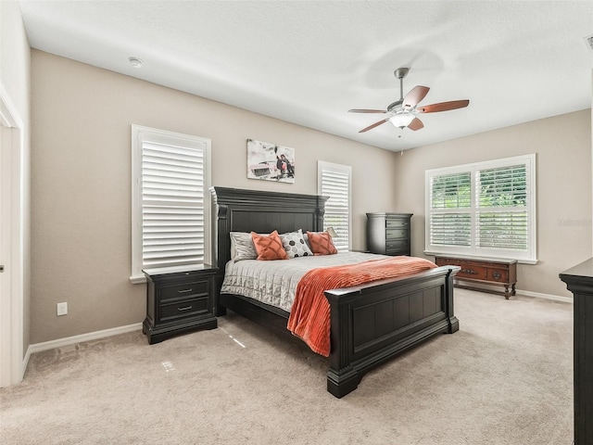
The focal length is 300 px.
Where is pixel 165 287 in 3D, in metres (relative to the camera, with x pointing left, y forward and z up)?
(1.38, 3.13, -0.69)

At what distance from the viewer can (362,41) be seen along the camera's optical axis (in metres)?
2.73

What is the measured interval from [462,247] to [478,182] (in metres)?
1.25

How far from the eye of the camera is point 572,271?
1224 millimetres

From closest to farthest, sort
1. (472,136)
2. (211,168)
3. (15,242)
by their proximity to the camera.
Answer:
(15,242)
(211,168)
(472,136)

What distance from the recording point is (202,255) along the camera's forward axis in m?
3.89

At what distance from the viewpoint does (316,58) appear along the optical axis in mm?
3031

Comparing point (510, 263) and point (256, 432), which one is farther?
point (510, 263)

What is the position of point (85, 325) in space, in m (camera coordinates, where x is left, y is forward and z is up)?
(2.18, 3.08, -1.07)

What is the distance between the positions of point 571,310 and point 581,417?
12.8 feet

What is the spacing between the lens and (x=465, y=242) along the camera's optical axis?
5.62 m

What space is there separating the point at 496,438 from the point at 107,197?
12.5 ft

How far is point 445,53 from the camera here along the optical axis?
114 inches

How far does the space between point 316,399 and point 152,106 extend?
3.52 meters

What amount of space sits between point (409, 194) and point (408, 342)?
4462 mm

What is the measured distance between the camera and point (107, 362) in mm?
2588

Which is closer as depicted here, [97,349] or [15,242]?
[15,242]

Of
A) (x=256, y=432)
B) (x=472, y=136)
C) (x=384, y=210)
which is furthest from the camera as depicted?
(x=384, y=210)

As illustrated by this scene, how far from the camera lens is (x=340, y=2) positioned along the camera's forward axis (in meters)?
2.28

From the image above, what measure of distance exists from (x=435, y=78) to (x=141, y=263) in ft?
13.0

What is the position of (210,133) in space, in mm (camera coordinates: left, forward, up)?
(1156, 4016, 1206)

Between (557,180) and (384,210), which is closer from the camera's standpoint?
(557,180)

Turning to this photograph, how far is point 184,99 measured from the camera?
380 centimetres
